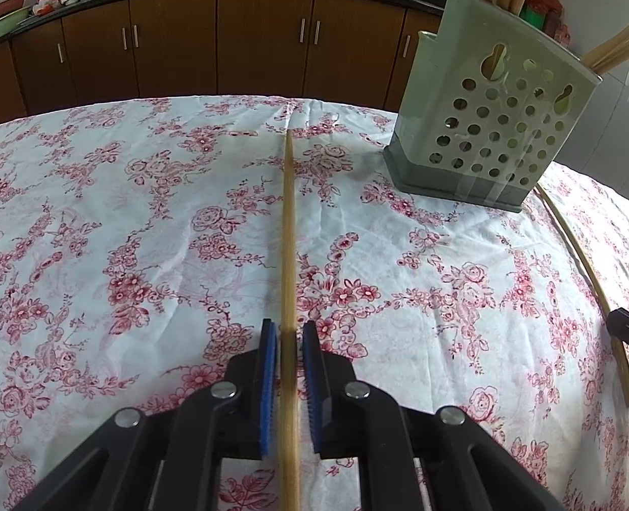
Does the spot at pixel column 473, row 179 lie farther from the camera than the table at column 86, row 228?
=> Yes
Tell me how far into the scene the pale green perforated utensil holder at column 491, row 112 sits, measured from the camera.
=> 16.1 cm
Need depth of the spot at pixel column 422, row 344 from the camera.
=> 13.9 cm
